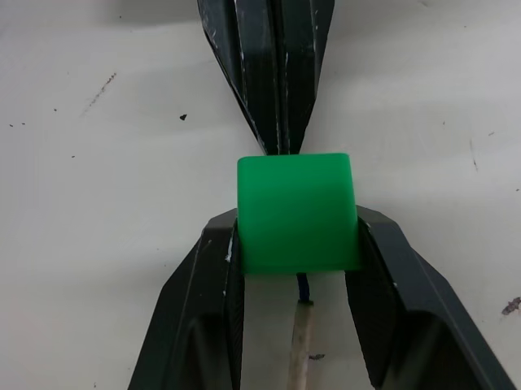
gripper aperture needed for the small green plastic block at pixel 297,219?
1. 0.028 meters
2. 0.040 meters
1.
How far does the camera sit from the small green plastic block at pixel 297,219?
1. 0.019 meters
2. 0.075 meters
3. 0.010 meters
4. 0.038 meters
2.
